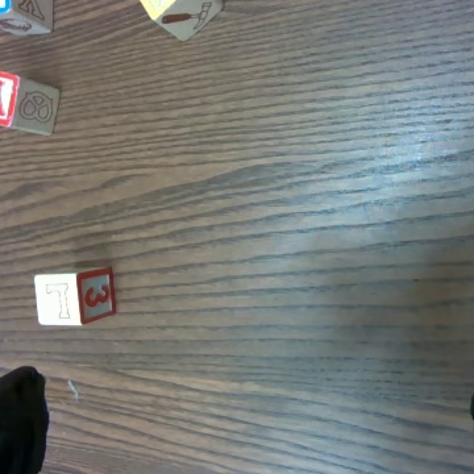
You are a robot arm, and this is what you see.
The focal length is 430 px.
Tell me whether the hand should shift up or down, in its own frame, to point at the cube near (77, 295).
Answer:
The gripper should go down.
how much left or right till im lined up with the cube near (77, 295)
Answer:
Looks like 4 in to the left.
